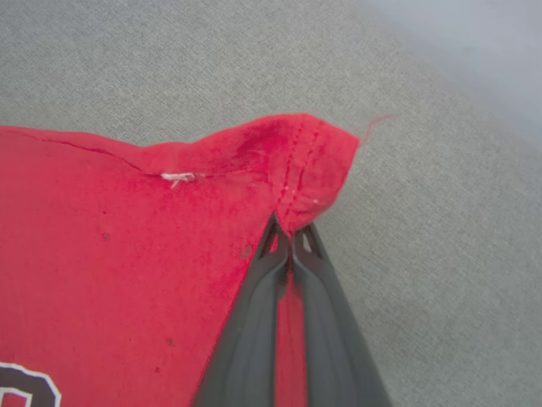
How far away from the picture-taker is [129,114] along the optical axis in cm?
20.4

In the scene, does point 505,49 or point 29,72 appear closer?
point 29,72

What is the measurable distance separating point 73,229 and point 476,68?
0.507 meters

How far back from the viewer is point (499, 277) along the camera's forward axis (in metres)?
0.197

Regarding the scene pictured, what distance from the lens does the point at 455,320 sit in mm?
187

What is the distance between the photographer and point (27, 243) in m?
0.181

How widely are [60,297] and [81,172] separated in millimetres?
80

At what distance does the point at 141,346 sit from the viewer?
168 millimetres

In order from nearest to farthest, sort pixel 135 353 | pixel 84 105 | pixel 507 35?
1. pixel 135 353
2. pixel 84 105
3. pixel 507 35

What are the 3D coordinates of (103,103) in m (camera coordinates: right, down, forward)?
(-0.122, -0.073, 0.205)

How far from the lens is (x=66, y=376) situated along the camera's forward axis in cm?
16.1

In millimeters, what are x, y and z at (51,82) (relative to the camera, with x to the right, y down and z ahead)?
(-164, -90, 208)

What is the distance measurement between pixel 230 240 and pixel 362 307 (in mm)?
100

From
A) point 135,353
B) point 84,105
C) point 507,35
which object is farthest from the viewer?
point 507,35

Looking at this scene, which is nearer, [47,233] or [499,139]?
[47,233]

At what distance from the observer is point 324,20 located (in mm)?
248

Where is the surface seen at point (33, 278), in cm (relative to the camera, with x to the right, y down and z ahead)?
(-14.8, 4.7, 17.6)

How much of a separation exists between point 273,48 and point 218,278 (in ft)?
0.618

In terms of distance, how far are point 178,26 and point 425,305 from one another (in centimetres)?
28.8

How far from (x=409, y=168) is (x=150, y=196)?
0.630 feet

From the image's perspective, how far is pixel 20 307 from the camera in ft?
0.562

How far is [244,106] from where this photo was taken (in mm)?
212

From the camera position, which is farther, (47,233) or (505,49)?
(505,49)
